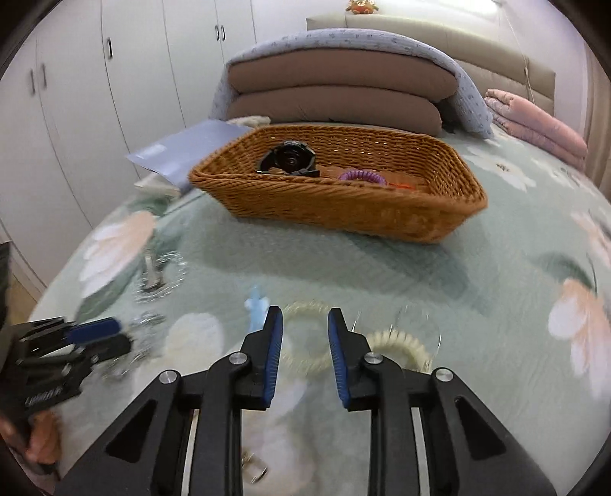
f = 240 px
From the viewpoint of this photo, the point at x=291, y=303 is 6.8 inches away.
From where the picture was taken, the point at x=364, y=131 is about 11.2 inches away.
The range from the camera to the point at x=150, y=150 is 13.8 inches.
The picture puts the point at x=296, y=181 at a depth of 7.0 inches.
